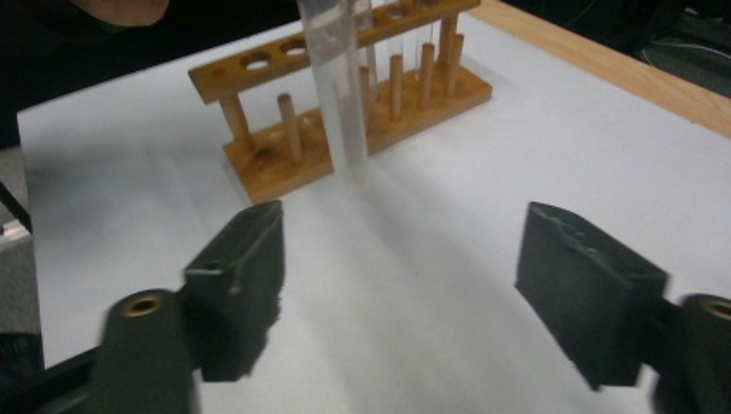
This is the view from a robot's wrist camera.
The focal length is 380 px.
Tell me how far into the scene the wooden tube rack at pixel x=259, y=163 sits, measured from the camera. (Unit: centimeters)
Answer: roughly 29.6 centimeters
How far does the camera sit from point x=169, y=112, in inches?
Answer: roughly 14.6 inches
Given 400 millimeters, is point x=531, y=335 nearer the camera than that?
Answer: yes
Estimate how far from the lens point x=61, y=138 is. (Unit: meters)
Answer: roughly 0.354 meters
